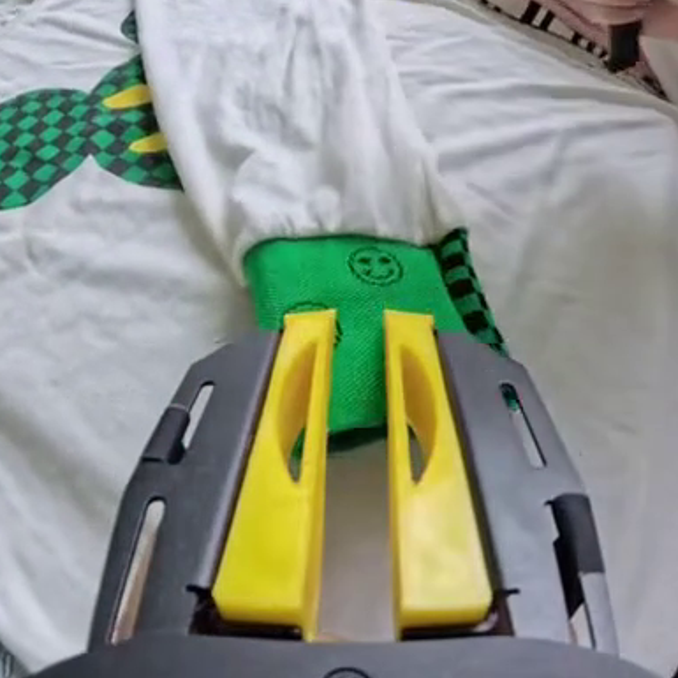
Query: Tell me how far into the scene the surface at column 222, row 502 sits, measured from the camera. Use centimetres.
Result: I'd say 7.6 cm.
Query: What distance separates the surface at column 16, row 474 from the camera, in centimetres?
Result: Around 17.5 cm.
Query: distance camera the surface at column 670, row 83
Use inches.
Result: I'd say 14.9 in.
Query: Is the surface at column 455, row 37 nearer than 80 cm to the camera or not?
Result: yes
